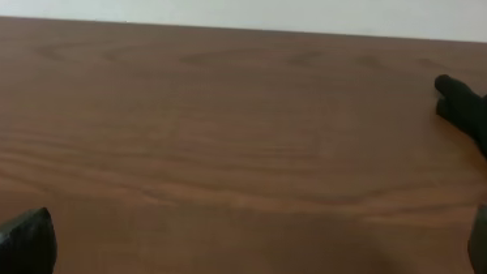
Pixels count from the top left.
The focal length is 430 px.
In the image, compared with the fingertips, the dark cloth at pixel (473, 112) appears higher.
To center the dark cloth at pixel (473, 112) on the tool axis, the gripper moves 20 cm right and 12 cm down.
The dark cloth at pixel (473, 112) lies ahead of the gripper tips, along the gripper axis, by 29 cm.
